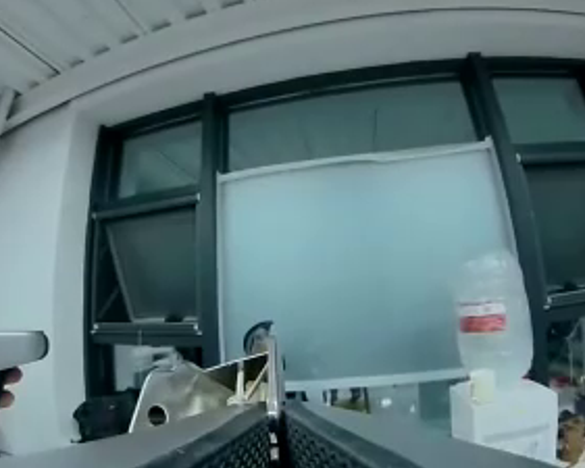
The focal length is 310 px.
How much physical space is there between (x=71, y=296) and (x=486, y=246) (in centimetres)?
243.9

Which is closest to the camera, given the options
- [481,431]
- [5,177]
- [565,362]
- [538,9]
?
[481,431]

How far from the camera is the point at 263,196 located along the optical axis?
1.811 metres

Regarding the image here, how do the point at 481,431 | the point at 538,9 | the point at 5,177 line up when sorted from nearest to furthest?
1. the point at 481,431
2. the point at 538,9
3. the point at 5,177

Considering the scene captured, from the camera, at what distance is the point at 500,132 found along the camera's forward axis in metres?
1.514

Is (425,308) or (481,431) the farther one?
(425,308)

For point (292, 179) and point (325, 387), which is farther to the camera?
point (292, 179)

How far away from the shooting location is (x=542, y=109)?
166.3 cm

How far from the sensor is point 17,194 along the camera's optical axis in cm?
182.5

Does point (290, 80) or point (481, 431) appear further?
point (290, 80)

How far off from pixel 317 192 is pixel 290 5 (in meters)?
1.082

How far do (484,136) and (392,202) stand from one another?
2.321 ft

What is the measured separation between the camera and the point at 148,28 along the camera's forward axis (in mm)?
1663

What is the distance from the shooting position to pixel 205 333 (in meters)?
1.624

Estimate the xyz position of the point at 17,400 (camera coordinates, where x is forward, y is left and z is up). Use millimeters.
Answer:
(1454, 1748, -1047)

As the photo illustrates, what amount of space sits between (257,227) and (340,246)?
1.585 feet

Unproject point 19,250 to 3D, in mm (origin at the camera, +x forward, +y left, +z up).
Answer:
(1699, 1817, -97)

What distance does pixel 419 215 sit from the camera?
5.295ft

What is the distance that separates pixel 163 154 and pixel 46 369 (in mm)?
1601

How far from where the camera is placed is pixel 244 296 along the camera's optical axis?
171.1 centimetres

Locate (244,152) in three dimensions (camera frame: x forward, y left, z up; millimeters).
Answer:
(1998, 310, 529)

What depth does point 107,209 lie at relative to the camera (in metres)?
1.928

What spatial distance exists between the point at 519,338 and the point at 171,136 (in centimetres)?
231.4
